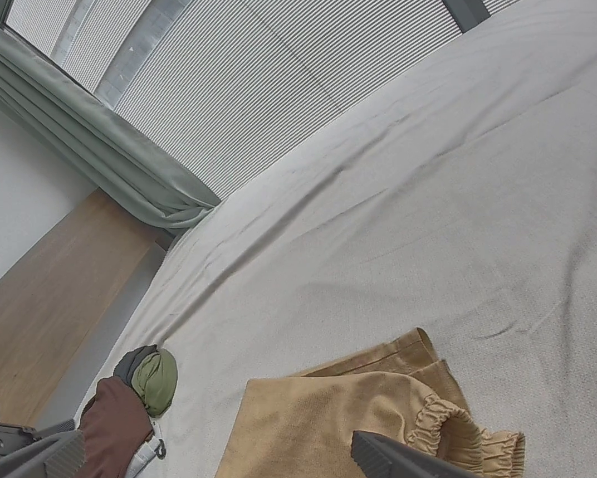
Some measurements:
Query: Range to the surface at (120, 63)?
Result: 101.1 cm
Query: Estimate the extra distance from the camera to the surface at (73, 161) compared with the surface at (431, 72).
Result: 30.5 cm
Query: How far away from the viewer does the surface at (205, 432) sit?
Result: 31.4 cm
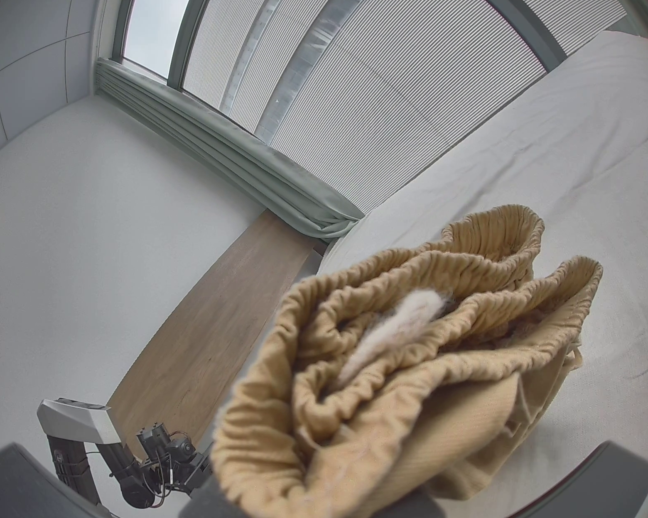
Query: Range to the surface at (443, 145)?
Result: 90.7 cm
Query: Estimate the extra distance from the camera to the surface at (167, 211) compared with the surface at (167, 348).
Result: 29.3 cm
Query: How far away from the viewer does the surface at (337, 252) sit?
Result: 115.8 cm
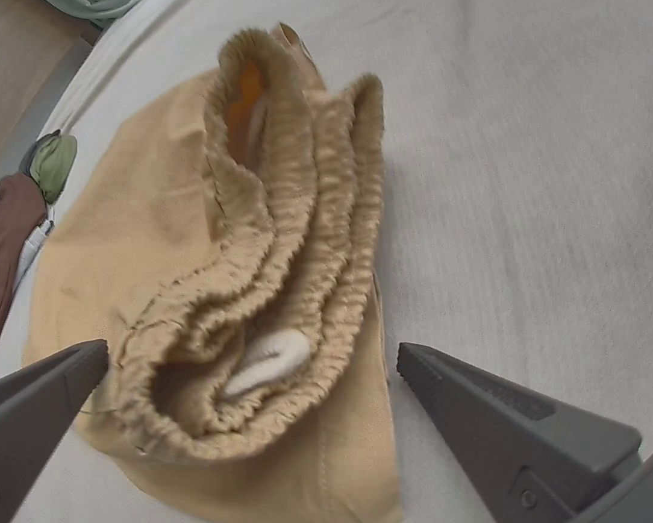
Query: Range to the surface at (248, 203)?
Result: 10.6 cm
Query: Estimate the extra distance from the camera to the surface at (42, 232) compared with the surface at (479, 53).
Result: 19.6 cm
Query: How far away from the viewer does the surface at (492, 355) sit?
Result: 9.5 cm
